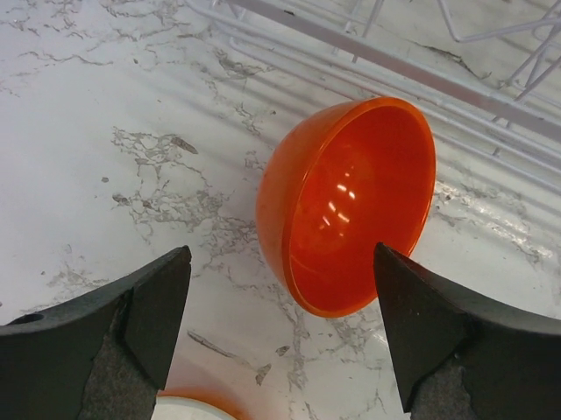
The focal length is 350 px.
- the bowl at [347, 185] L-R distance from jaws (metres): right by 0.039
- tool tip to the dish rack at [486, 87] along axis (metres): 0.122
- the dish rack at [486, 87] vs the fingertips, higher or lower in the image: higher
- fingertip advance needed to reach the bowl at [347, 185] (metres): 0.063
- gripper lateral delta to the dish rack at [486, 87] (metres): right by 0.132
